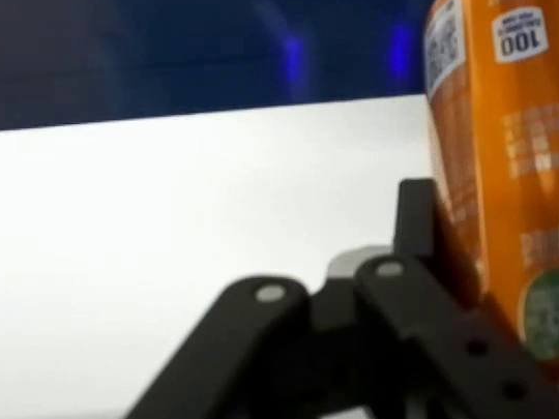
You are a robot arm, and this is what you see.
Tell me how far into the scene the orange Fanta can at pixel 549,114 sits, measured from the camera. About 0.132 metres.
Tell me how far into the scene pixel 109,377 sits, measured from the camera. About 0.389 metres.
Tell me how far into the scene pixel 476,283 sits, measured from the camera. About 0.128 metres.
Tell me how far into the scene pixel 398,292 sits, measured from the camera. About 0.113 metres.
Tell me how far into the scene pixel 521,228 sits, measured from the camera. About 0.125 metres.
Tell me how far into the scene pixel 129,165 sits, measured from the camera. About 0.255 metres.
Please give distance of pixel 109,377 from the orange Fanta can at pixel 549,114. Best guess: 0.302 metres.
